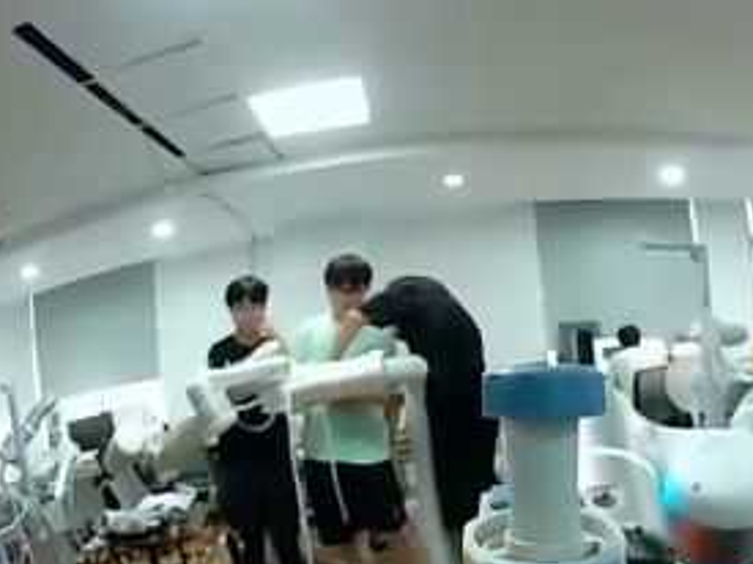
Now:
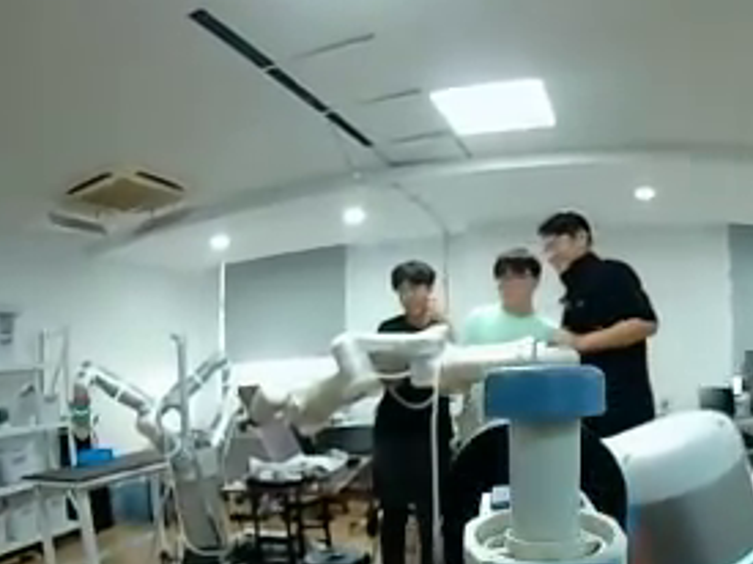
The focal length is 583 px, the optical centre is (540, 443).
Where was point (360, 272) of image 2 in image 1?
[169, 288]
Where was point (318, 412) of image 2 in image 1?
[177, 456]
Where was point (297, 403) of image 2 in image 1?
[154, 450]
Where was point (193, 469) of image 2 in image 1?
[43, 528]
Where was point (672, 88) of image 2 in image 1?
[491, 80]
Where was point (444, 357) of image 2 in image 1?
[293, 380]
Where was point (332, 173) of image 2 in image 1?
[143, 188]
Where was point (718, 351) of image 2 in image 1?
[532, 327]
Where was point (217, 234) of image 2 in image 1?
[27, 264]
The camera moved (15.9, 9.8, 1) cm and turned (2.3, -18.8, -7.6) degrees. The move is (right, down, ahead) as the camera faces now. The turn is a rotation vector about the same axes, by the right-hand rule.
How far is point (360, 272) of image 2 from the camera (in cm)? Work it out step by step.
Match in image 1: (169, 288)
Lens distortion: too large to triangulate
Depth by eye ≈ 540.4 cm
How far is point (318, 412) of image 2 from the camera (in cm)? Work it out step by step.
Match in image 1: (177, 456)
Lens distortion: too large to triangulate
Depth by eye ≈ 171.5 cm
